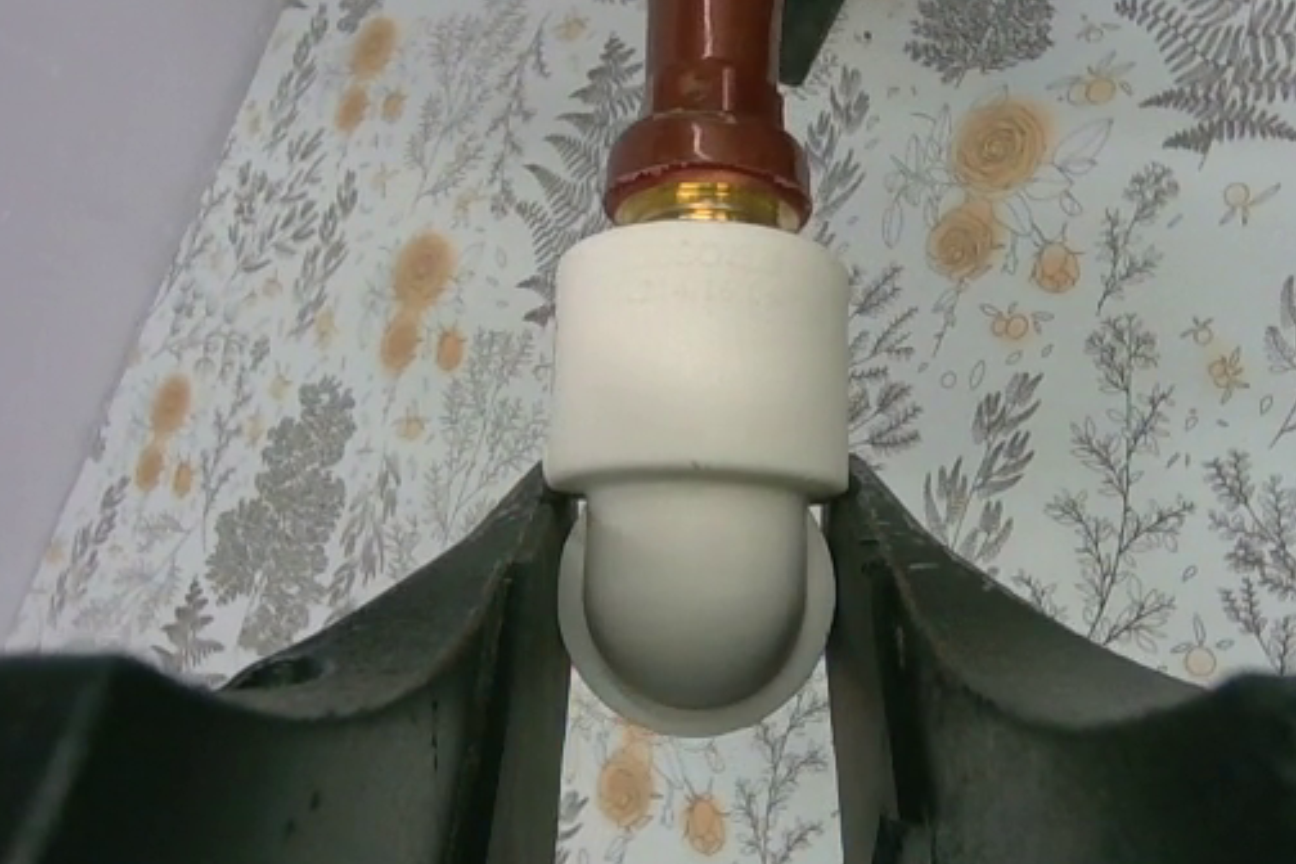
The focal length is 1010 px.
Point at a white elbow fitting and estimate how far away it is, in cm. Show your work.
Pixel: (700, 333)
Edge pixels: (696, 222), (696, 734)
Size in pixels = 734 - 222 = 512 px
Actual size ≈ 5.8 cm
Distance = focal length * actual size / size in pixels = 1010 * 5.8 / 512 = 11.4 cm
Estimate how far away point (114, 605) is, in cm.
61.2
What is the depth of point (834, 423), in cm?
12.0
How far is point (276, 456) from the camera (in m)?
0.57
